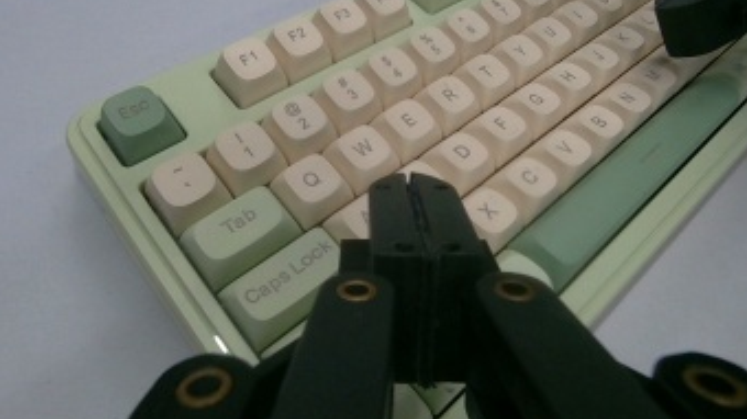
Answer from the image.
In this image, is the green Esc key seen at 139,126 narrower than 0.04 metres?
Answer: Yes
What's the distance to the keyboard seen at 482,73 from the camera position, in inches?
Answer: 6.5 inches
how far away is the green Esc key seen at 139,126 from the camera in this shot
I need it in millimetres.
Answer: 132 millimetres
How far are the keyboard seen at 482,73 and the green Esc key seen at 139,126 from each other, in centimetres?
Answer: 11.1 centimetres
